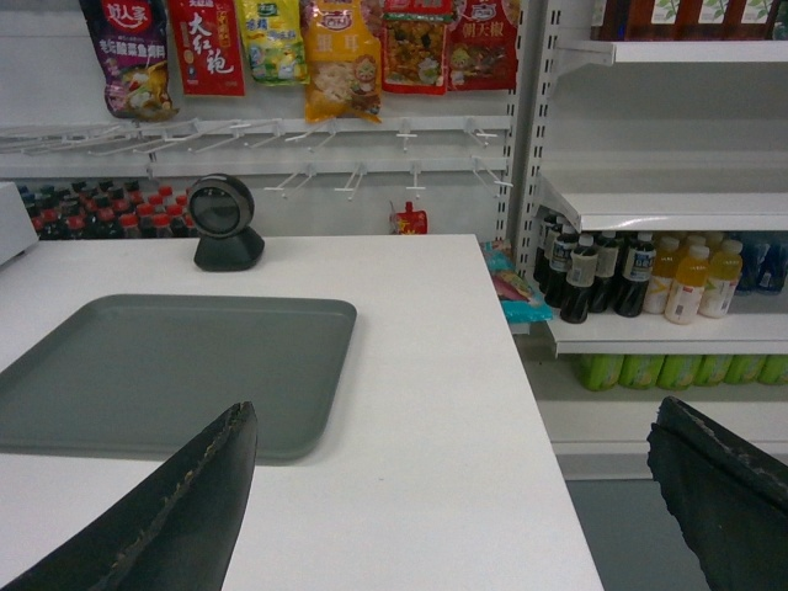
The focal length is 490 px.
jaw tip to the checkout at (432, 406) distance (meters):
0.374
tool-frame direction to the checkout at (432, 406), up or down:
down
